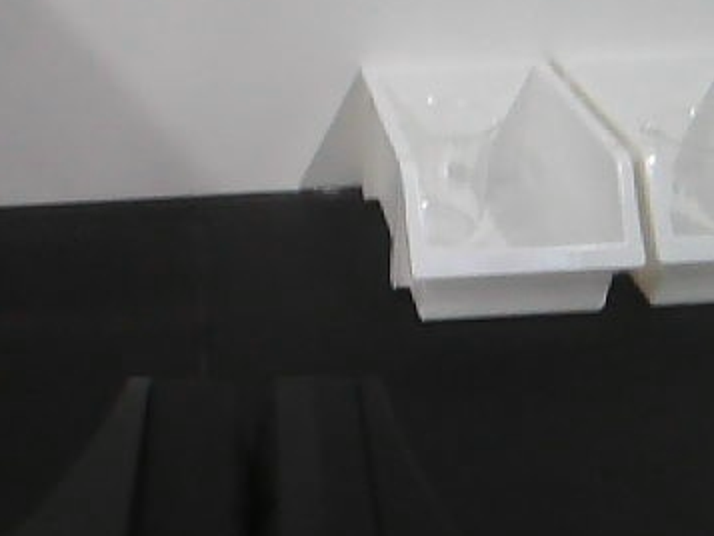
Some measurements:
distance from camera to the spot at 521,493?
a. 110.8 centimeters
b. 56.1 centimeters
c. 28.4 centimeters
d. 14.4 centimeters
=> b
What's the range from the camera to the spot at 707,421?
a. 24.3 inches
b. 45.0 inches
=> a
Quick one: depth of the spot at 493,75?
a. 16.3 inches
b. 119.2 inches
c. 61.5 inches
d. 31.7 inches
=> d
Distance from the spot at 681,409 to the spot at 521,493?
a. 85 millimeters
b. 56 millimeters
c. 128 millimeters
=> c
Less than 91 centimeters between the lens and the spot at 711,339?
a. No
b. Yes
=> b
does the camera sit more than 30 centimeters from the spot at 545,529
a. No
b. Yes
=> b
